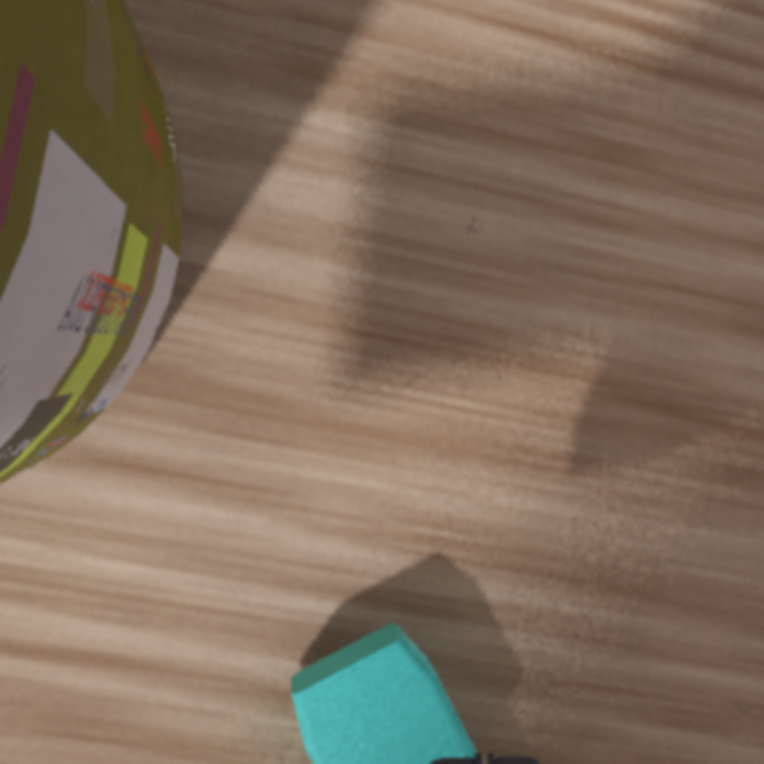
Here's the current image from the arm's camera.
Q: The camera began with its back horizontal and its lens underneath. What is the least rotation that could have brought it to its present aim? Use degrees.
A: 6
